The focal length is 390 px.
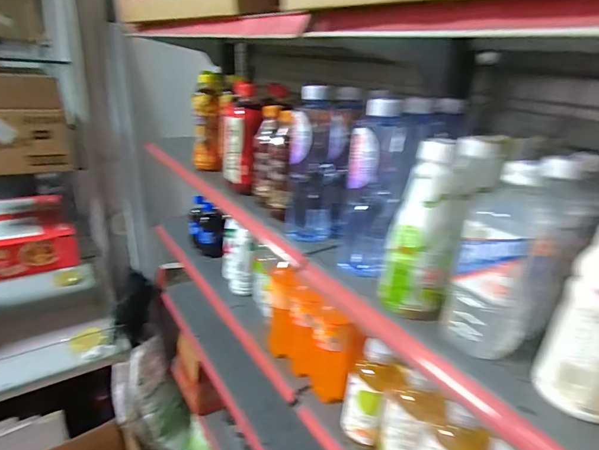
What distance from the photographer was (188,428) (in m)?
1.657

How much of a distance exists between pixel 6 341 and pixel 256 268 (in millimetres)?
1441

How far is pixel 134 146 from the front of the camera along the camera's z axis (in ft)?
4.692

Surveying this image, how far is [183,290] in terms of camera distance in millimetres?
1420

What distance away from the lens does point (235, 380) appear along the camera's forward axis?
104.7 centimetres

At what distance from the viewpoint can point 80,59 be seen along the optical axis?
49.53 inches

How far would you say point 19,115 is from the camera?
117.4 centimetres

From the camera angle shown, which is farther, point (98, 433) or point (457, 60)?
point (98, 433)

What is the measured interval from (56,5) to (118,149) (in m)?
0.463

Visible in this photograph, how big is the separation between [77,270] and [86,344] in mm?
518

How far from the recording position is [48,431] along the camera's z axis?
1.383m

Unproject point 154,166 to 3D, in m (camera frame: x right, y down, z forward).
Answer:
(-0.534, -0.216, 1.458)

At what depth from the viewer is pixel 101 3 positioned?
4.301 ft

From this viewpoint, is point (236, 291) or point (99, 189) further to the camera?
point (99, 189)

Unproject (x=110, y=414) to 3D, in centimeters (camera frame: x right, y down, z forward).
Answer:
(-73.4, 73.8, 150.9)

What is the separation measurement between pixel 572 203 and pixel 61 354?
1.569m

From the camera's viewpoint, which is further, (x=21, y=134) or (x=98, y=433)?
(x=98, y=433)

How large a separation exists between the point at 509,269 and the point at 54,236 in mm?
1431

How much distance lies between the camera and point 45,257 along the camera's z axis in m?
1.337

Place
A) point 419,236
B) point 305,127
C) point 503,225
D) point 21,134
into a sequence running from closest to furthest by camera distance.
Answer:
1. point 503,225
2. point 419,236
3. point 305,127
4. point 21,134

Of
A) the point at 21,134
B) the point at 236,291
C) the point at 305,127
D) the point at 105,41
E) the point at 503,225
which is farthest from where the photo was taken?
the point at 105,41

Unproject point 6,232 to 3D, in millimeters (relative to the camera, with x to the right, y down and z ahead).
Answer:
(-1021, 28, 1379)

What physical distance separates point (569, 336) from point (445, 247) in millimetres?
135
